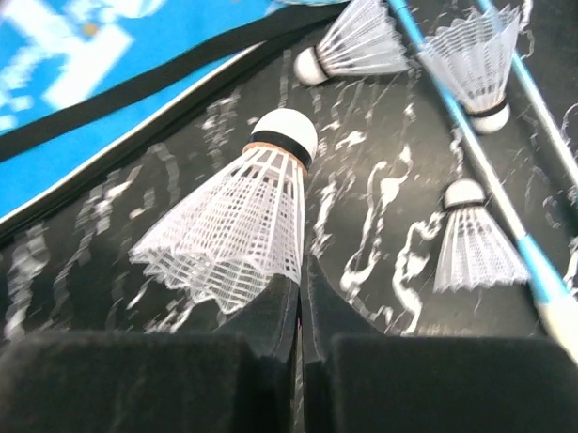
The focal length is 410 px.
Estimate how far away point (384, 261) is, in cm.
31.7
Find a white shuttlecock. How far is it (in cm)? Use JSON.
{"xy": [466, 54], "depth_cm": 24.3}
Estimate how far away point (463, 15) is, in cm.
30.5
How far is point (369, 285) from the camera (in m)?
0.32
